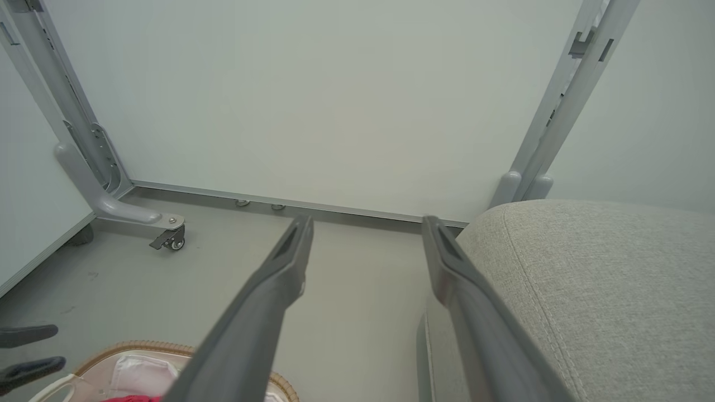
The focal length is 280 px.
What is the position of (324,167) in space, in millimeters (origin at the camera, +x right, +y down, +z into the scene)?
(-73, -75, 622)

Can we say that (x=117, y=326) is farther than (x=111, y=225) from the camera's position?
No

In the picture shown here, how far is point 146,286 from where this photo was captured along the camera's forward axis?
56.5cm

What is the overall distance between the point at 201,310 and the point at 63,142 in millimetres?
432

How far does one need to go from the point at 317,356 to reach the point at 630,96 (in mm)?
718

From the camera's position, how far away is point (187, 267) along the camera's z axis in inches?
23.93

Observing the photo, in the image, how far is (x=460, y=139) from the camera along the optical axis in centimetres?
54.7

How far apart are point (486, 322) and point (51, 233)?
31.03 inches

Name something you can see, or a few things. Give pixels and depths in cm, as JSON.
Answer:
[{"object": "wall", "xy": [335, 111], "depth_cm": 54.2}]

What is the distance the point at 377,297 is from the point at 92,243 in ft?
2.287

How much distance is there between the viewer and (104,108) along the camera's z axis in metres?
0.592

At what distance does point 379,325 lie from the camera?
0.531m

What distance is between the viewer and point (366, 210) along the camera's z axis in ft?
2.243

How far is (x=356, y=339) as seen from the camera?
0.508 metres

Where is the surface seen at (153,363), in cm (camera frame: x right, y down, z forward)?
(-26.5, 21.3, 34.5)

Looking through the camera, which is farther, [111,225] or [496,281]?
[111,225]

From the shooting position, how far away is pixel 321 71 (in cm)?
49.9

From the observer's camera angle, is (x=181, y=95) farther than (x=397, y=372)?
Yes
